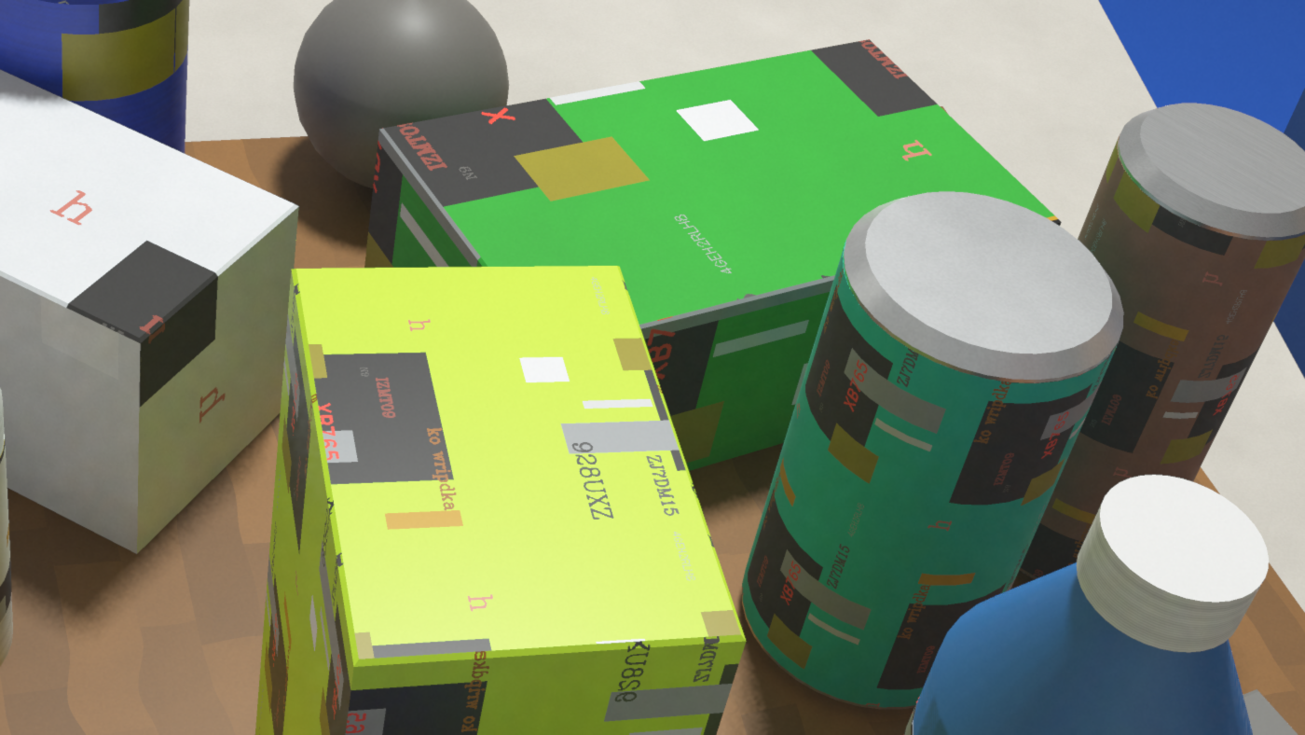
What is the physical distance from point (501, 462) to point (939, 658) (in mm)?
97

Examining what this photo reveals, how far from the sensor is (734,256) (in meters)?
0.544

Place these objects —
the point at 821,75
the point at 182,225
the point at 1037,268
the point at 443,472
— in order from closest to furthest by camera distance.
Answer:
1. the point at 443,472
2. the point at 1037,268
3. the point at 182,225
4. the point at 821,75

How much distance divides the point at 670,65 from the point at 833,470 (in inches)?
11.45

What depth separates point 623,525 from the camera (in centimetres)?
33.8

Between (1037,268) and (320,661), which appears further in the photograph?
(1037,268)

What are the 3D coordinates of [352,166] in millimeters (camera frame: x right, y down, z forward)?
(-91, -61, 613)

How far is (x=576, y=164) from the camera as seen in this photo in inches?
22.13

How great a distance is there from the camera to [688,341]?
0.529 metres

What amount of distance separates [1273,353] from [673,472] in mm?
373

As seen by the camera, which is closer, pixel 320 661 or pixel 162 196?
pixel 320 661

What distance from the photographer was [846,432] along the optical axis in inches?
18.30

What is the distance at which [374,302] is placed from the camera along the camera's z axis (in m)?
0.369

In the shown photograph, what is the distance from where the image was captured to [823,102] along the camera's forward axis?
60.9cm

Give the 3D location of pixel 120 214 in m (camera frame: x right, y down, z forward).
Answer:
(-0.131, -0.038, 0.496)

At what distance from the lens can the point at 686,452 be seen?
0.562m

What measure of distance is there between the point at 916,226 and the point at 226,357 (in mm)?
177
